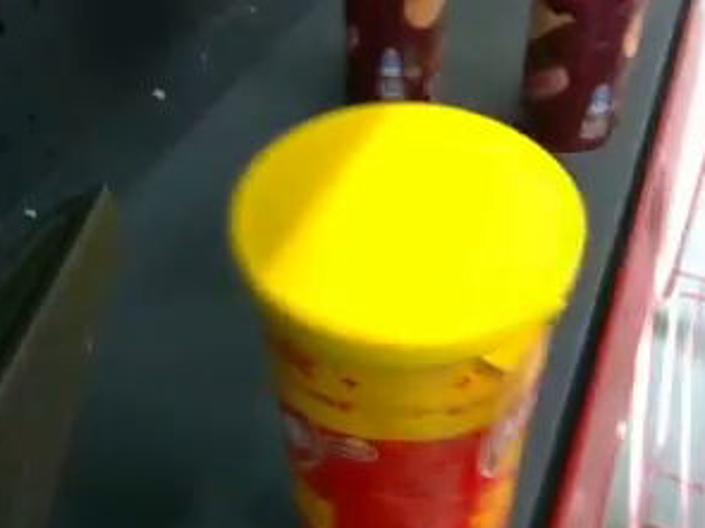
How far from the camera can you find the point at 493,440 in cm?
17.5

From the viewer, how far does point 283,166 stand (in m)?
0.165

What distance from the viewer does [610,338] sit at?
393mm

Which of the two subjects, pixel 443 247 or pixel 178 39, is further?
pixel 178 39

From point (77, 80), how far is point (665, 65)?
415 mm

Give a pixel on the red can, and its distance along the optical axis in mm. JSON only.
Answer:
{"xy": [402, 383], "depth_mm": 148}

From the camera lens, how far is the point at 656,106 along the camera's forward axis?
543 millimetres

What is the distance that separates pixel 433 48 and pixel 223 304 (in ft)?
0.708

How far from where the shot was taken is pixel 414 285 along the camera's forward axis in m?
0.147

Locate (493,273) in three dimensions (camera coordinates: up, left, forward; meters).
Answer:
(-0.002, -0.027, 0.149)

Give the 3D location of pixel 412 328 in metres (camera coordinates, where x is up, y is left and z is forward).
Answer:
(-0.012, -0.011, 0.141)

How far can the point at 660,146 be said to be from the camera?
1.673 feet

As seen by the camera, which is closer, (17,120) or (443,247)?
(443,247)

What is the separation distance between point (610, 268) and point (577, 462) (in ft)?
0.422

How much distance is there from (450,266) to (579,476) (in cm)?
22.7

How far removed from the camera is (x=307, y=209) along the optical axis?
6.20 inches

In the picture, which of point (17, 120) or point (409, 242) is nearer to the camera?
point (409, 242)

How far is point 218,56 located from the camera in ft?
1.930
